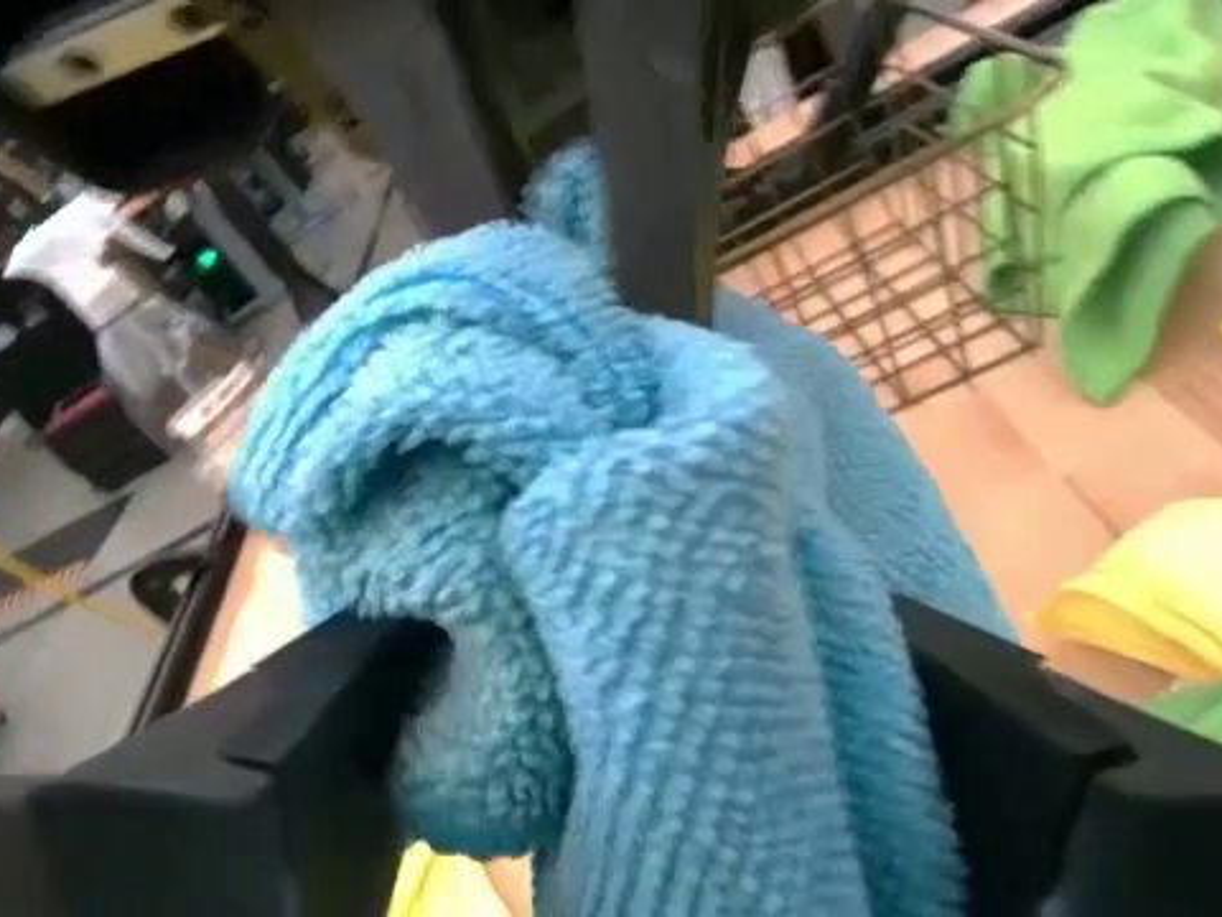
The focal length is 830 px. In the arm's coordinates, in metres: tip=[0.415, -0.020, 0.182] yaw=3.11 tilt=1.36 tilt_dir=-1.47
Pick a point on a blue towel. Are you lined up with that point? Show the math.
Blue towel: at (584, 480)
Going straight down, the gripper lands at: (635, 610)
Offset right in the image ≈ 0.012 m (measured in the arm's xy plane; from this camera angle, the point appears left of the landing spot)
Offset up in the image ≈ -0.021 m (measured in the arm's xy plane; from this camera angle, the point appears above the landing spot)
Image right, in the arm's axes = (cos(yaw), sin(yaw)) = (cos(3.11), sin(3.11)) = (-1.000, 0.032)
Image up, in the arm's axes = (-sin(yaw), cos(yaw)) = (-0.032, -1.000)
Move = offset right · image right + offset up · image up = 0.012 · (-1.000, 0.032) + (-0.021) · (-0.032, -1.000) = (-0.011, 0.021) m
Target = tip + move = (0.415, -0.020) + (-0.011, 0.021) = (0.404, 0.001) m
Length of the move = √((-0.011)² + 0.021²) = 0.024 m
Lined up (within 0.02 m)? 0.024 ≥ 0.02, so no
